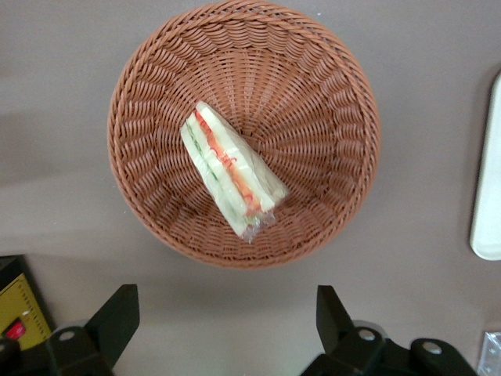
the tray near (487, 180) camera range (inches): 15.4
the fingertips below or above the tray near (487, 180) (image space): below
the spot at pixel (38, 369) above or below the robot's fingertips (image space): below
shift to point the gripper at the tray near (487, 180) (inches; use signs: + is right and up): [+12.5, +1.1]
